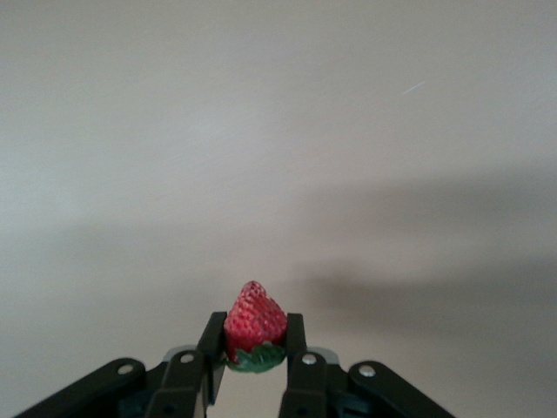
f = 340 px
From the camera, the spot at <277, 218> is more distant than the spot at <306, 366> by 11.7 cm.
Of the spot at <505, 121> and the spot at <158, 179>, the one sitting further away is the spot at <158, 179>.
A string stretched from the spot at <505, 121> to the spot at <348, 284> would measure 13.6 cm.
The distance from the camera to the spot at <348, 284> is 22.5 cm.
